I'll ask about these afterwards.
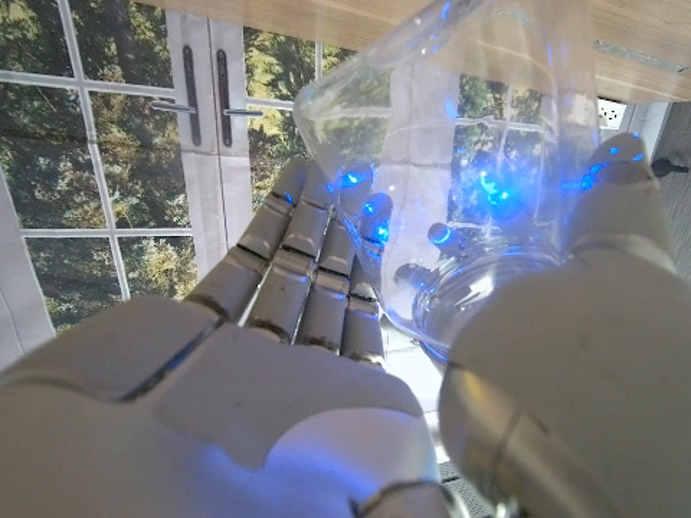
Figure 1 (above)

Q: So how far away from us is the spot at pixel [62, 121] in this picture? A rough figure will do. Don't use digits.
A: Nineteen inches.
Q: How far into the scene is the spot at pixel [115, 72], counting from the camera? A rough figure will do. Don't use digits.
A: Nineteen inches.
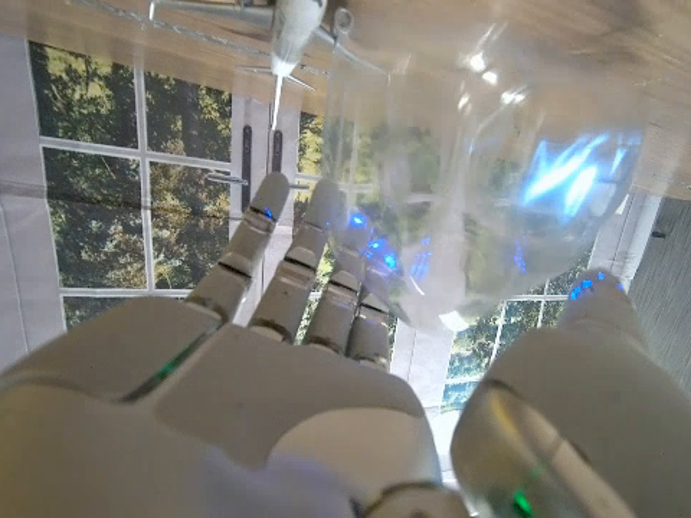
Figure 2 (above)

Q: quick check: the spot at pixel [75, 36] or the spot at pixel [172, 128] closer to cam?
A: The spot at pixel [75, 36].
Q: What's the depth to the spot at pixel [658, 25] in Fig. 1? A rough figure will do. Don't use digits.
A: Eleven inches.
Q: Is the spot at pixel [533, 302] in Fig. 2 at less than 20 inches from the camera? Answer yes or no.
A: No.
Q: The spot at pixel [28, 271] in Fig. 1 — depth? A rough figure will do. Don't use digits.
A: Twenty-one inches.
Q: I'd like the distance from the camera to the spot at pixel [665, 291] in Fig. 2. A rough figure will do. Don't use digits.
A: Fifty-six inches.
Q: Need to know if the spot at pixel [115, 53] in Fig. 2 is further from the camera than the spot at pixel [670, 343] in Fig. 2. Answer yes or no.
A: No.
